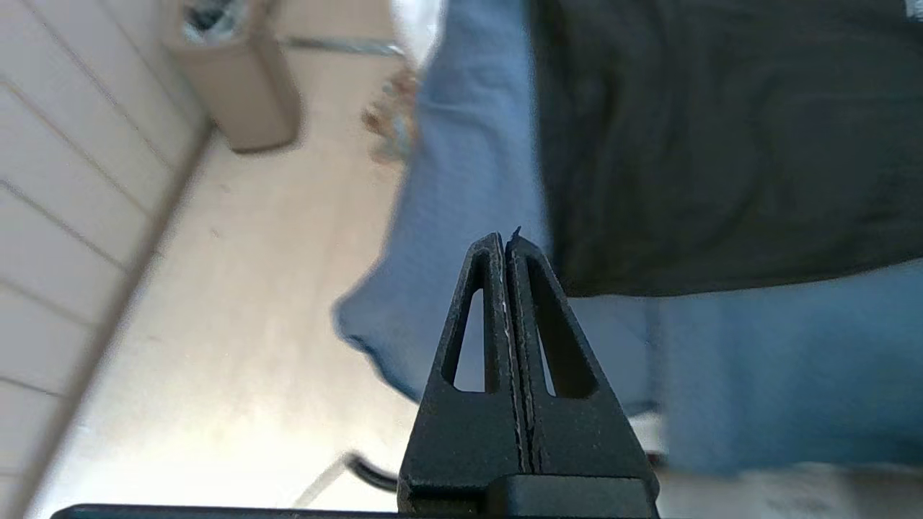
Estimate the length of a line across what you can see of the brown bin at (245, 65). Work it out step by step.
True span: about 20.7 cm
Edge pixels: (193, 84), (281, 53)
Span in the image = sqrt((281 - 193)^2 + (84 - 53)^2) = 93 px
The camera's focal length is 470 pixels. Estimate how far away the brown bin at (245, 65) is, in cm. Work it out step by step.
Distance = focal length * true span / span in the image = 470 * 20.7 / 93 = 104.6 cm
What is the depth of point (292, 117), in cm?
119.7
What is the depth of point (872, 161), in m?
0.32
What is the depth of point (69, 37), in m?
0.82
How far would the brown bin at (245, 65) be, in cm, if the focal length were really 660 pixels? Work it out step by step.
Distance = focal length * true span / span in the image = 660 * 20.7 / 93 = 146.9 cm
